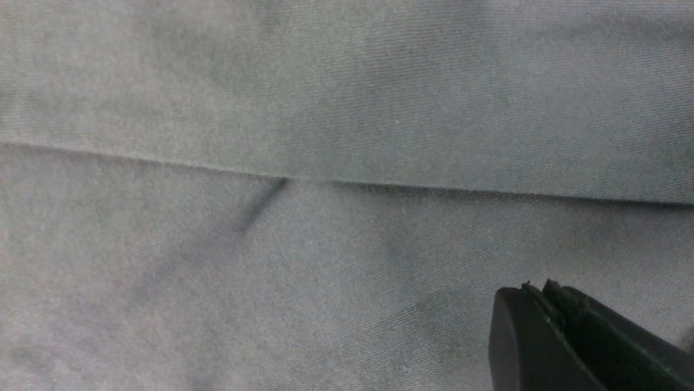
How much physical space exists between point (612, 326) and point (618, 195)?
6.7 cm

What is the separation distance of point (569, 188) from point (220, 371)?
0.118 metres

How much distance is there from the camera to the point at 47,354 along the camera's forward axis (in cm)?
14.0

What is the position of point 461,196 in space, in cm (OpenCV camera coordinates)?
(3.3, -0.1, 14.6)

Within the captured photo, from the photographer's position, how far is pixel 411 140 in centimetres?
13.8

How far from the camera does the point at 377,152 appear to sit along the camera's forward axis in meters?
0.137

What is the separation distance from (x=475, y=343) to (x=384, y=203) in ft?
0.183

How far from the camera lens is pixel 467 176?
14.3 centimetres

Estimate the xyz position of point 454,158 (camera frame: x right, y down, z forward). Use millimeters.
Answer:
(30, -12, 141)

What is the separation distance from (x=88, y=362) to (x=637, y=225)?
172mm

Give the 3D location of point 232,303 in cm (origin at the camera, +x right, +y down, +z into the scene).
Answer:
(-3.4, 3.0, 14.3)

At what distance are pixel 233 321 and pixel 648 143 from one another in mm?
135

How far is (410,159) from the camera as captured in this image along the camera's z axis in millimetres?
139

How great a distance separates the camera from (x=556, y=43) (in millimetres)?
139

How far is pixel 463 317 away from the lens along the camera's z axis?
0.155m

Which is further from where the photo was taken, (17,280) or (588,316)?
(17,280)

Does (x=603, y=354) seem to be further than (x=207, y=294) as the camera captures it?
No

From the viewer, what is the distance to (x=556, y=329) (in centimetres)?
9.5

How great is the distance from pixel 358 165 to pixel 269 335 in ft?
0.188

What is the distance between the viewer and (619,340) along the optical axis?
0.091 meters

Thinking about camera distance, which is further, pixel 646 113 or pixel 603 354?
pixel 646 113
